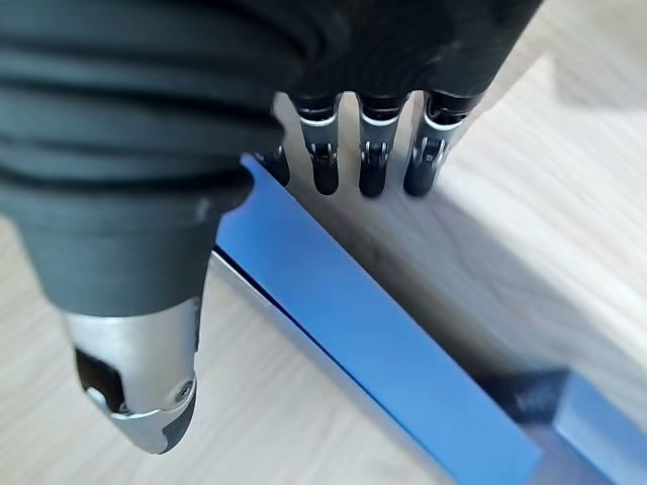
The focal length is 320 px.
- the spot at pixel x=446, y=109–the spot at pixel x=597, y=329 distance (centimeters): 15
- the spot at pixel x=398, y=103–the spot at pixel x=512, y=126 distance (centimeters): 5
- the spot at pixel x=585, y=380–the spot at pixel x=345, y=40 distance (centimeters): 21
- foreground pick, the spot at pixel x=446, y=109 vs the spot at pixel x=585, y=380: spot at pixel x=446, y=109
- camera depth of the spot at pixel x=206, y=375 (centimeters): 33
